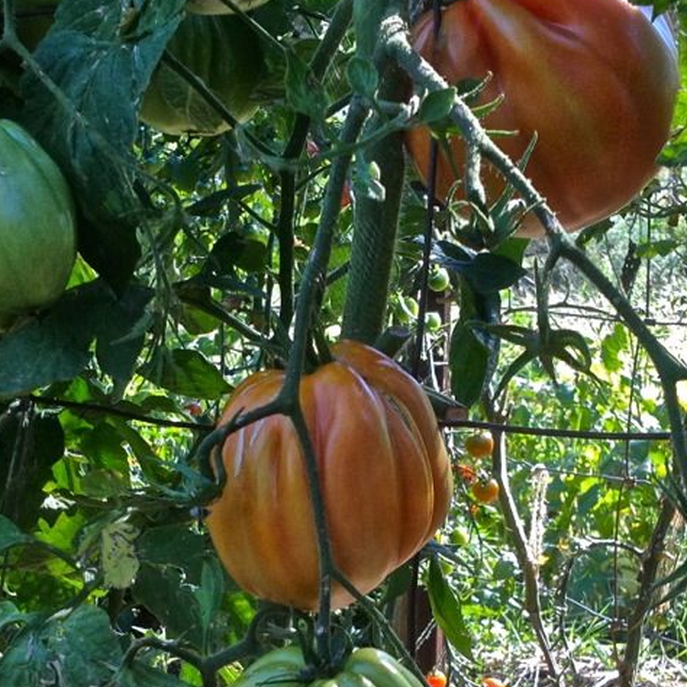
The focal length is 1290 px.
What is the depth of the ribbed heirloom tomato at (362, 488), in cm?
62.5
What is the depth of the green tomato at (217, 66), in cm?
70.7
